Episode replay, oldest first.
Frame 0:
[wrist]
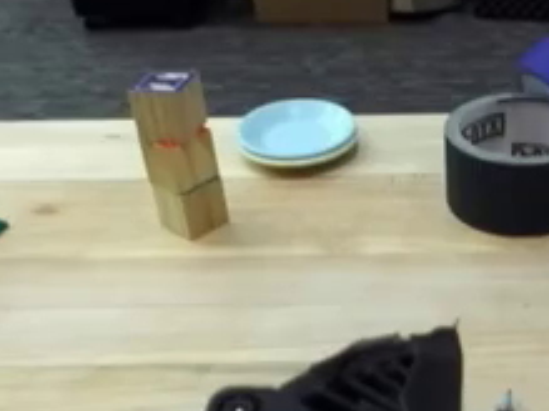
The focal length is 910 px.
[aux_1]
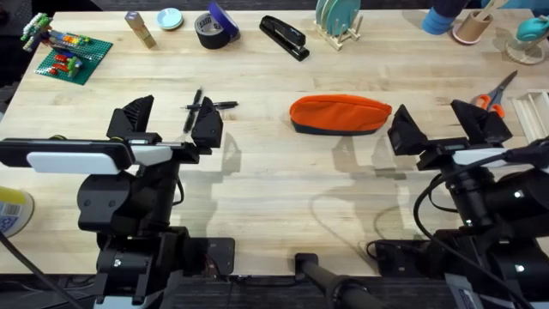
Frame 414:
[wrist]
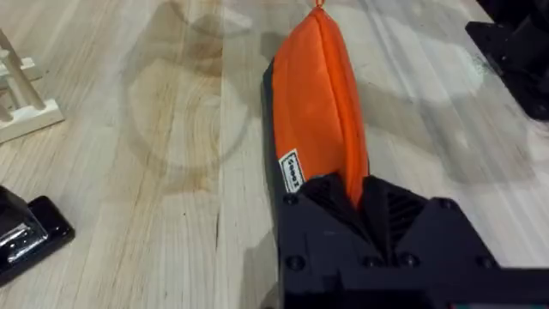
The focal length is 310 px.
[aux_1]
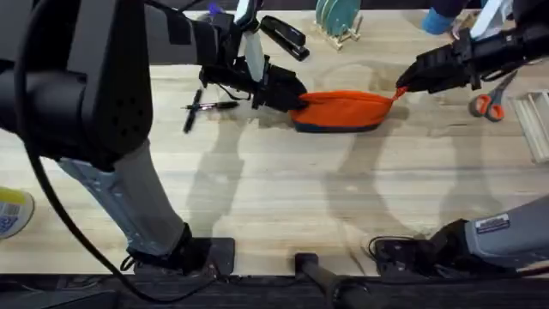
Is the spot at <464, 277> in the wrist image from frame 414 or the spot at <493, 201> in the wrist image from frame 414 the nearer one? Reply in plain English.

the spot at <464, 277> in the wrist image from frame 414

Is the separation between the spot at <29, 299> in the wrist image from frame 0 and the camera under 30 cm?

No.

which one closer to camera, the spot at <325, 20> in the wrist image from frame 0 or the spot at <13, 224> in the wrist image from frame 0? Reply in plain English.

That would be the spot at <13, 224> in the wrist image from frame 0.

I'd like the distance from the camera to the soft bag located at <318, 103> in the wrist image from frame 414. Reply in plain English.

That's 22.3 cm.

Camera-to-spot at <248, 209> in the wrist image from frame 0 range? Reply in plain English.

I'd say 57.7 cm.

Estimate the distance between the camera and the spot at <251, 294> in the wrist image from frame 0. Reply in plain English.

About 49.8 cm.

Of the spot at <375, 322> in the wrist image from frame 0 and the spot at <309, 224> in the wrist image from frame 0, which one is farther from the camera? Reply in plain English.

It would be the spot at <309, 224> in the wrist image from frame 0.

